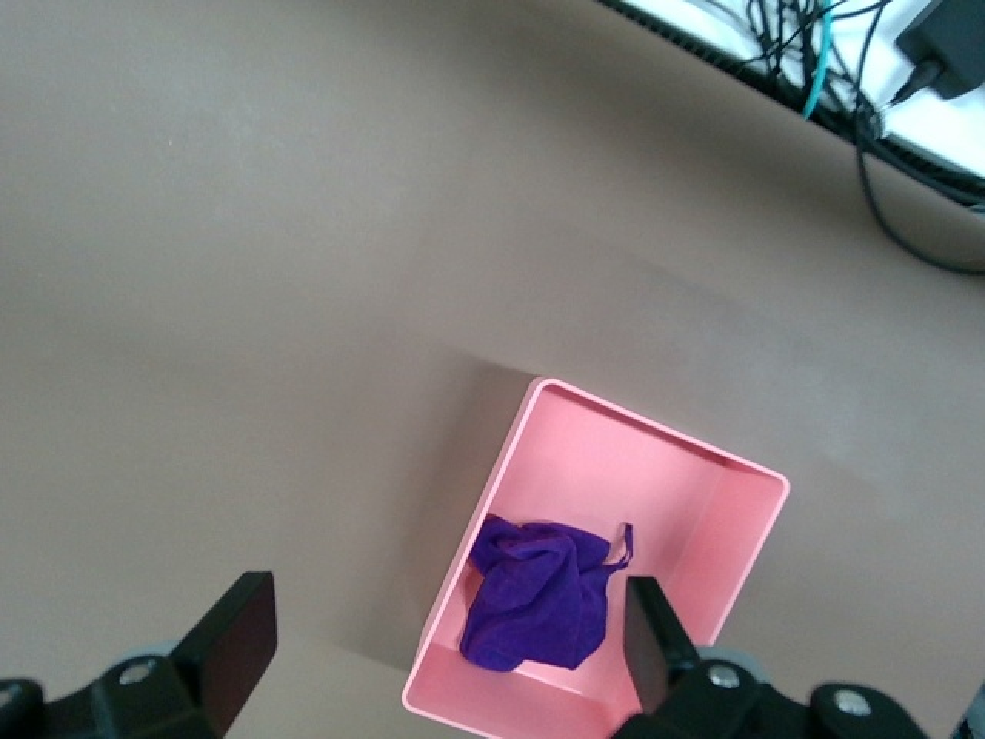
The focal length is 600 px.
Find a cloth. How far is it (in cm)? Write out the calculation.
Pixel: (539, 608)
Opposite edges: (542, 660), (550, 524)
Apparent span = √((550 - 542)² + (660 - 524)²) = 136 px
Physical span ≈ 14.1 cm
Distance from the camera = focal length · physical span / apparent span = 600 · 14.1 / 136 = 62.2 cm
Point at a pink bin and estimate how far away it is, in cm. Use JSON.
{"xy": [582, 462], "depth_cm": 60.6}
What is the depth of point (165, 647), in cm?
60.7
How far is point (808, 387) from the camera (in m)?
0.61
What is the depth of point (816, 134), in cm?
57.9
